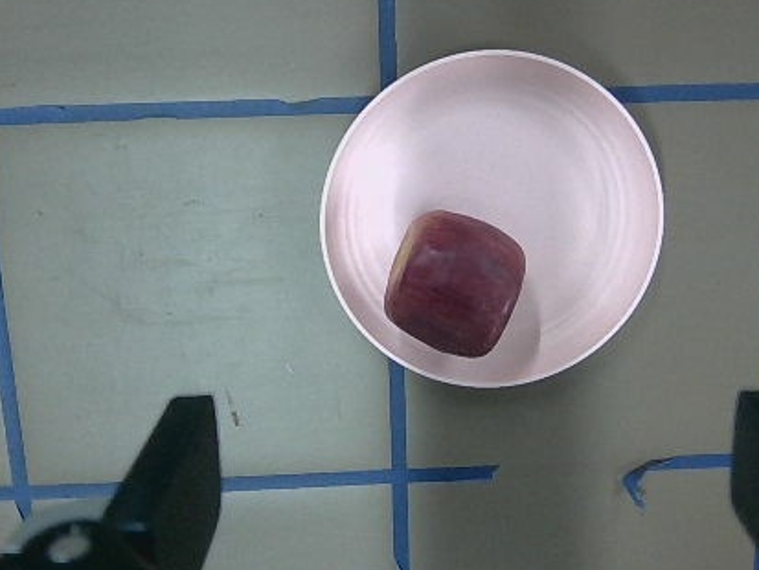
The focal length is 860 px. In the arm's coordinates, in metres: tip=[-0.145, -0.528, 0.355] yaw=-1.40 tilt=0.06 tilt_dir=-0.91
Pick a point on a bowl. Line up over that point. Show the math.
Bowl: at (500, 136)
Where the gripper would land: (412, 166)
Offset right in the image ≈ 0.053 m
Offset up in the image ≈ 0.016 m
Image right, in the arm's axes = (cos(yaw), sin(yaw)) = (cos(-1.40), sin(-1.40)) = (0.170, -0.985)
Image up, in the arm's axes = (-sin(yaw), cos(yaw)) = (0.985, 0.170)
Move = offset right × image right + offset up × image up = 0.053 × (0.170, -0.985) + 0.016 × (0.985, 0.170) = (0.025, -0.049) m
Goal = tip + move = (-0.145, -0.528) + (0.025, -0.049) = (-0.120, -0.577) m
Distance to move = √(0.025² + (-0.049)²) = 0.055 m
Lined up before moving (within 0.02 m)? 0.055 ≥ 0.02, so no
